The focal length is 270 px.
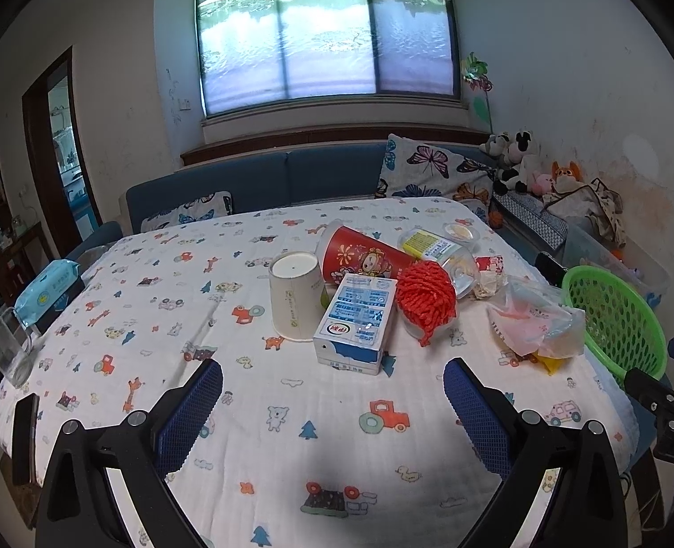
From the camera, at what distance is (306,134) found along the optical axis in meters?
1.460

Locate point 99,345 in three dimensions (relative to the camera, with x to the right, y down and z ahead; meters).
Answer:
(-0.362, 0.106, 0.290)

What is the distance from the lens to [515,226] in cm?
112.5

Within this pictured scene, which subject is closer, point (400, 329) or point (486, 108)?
point (400, 329)

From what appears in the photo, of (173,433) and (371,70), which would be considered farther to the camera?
(371,70)

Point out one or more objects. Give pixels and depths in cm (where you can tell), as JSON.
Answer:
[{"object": "white quilted tablecloth", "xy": [286, 448], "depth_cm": 19.3}, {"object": "rectangular milk carton", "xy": [355, 322], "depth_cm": 26.2}, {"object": "white paper cup", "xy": [296, 301], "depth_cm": 27.1}, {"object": "crumpled transparent plastic bag", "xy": [536, 323]}, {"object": "soft blue wipes pack", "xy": [49, 292]}, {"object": "clear plastic container", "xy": [437, 250]}]

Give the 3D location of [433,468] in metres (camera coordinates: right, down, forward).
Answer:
(0.078, 0.153, 0.168)

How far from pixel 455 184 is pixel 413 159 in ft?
0.769

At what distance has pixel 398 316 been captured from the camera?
31.8 cm

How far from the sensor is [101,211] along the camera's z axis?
4.632 feet

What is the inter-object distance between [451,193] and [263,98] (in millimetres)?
1550

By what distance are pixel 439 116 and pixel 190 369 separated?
219.8 cm

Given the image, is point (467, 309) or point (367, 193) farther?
point (367, 193)

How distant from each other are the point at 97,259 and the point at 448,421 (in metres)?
0.862

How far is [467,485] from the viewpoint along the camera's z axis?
0.487 feet

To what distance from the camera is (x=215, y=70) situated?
1.541 metres

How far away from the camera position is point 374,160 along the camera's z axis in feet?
4.138

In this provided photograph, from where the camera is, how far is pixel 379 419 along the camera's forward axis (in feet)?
0.700
